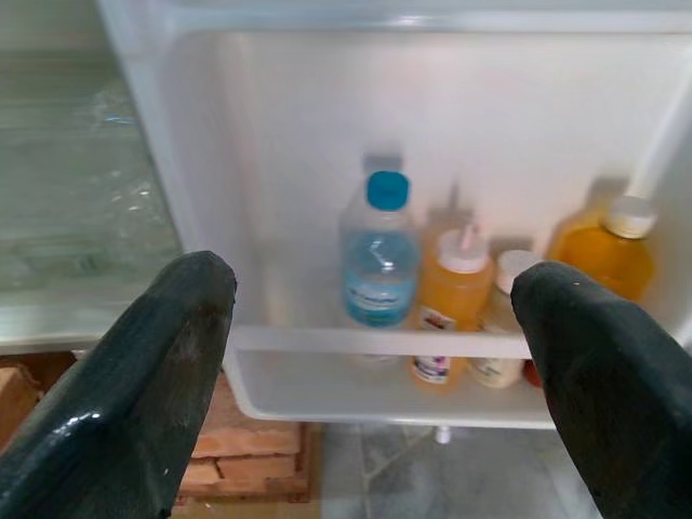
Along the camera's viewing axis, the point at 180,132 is 23.1 cm out.
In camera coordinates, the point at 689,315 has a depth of 29.1 cm.
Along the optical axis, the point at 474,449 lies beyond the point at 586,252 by 35.7 cm.
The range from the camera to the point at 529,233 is 34.7 cm.
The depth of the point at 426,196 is 33.1 cm.
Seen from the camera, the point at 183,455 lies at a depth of 7.3 cm.
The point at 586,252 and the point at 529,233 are 4.3 cm apart.
